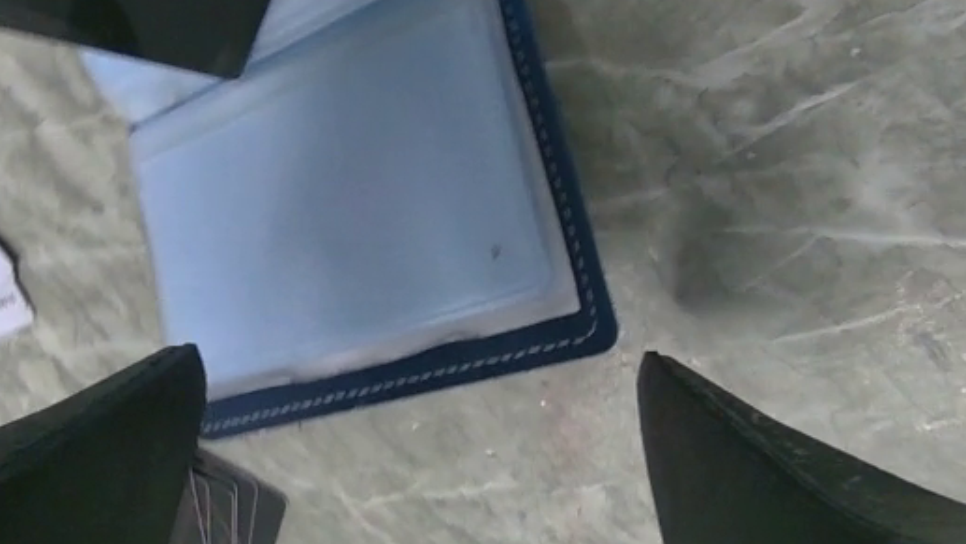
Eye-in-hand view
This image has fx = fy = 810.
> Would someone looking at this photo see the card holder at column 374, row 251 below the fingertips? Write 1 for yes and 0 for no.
0
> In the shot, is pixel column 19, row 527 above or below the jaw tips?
below
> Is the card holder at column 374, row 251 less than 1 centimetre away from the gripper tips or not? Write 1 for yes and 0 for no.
0
